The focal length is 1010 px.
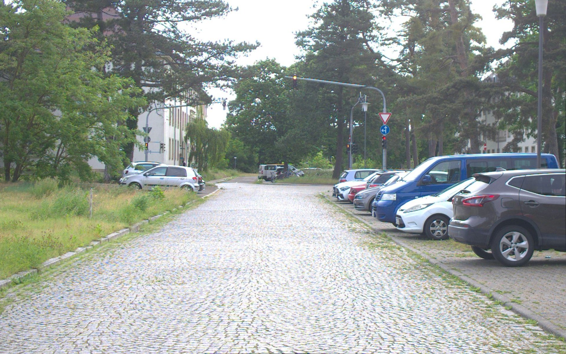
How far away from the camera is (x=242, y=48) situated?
69556 mm

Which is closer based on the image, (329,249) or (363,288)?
(363,288)

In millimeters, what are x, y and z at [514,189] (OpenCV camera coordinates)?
(3787, 259, 16401)

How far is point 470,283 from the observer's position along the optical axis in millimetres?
14386

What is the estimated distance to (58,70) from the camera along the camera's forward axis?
45.9 meters

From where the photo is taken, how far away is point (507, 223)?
640 inches

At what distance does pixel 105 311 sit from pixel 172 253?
23.1 feet

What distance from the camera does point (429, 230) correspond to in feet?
74.6

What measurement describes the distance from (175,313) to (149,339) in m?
1.62

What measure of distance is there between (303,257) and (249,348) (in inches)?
335

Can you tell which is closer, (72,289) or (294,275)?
(72,289)

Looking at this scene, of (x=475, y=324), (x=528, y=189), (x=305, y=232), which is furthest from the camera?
(x=305, y=232)

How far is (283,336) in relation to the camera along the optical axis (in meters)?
9.02

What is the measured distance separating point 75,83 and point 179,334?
37.4 metres

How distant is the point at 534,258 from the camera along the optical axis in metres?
16.3

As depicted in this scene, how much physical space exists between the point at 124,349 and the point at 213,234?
1386cm

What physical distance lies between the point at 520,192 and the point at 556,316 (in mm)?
5582

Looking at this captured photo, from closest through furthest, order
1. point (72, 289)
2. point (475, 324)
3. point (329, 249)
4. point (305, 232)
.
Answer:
point (475, 324), point (72, 289), point (329, 249), point (305, 232)

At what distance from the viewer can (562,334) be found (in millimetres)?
9776

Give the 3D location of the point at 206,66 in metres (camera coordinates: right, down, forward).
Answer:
(-5.10, -7.30, 69.22)

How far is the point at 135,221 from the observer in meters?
24.8

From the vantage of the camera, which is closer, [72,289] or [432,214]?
[72,289]

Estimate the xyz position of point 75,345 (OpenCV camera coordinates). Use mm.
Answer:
(-1747, 1449, 8590)
